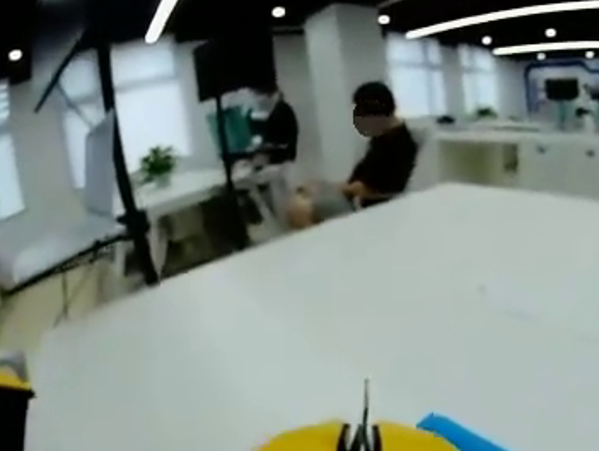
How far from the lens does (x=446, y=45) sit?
14.834 ft

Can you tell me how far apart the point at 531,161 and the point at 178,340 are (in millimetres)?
2513

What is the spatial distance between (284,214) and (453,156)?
164.5 centimetres

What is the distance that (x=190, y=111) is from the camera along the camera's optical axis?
3.670m

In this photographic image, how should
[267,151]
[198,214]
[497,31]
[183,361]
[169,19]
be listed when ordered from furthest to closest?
[497,31], [169,19], [198,214], [267,151], [183,361]

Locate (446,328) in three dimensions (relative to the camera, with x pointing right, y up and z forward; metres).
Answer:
(0.167, -0.119, 0.379)

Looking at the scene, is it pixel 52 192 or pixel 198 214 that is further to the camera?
pixel 52 192

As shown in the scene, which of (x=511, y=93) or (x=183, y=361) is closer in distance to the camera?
(x=183, y=361)

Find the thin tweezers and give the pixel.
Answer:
(364, 407)

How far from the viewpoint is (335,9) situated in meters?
3.051

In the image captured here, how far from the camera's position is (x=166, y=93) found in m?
3.531

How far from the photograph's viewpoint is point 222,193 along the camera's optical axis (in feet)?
6.552

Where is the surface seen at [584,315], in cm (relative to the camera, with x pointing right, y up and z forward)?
(33.6, -10.6, 32.3)

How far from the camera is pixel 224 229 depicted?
247.0 cm

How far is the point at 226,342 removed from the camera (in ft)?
1.459

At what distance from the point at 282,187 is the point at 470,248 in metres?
1.801

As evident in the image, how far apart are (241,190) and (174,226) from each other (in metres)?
0.637

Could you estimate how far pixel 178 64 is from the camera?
11.529 ft
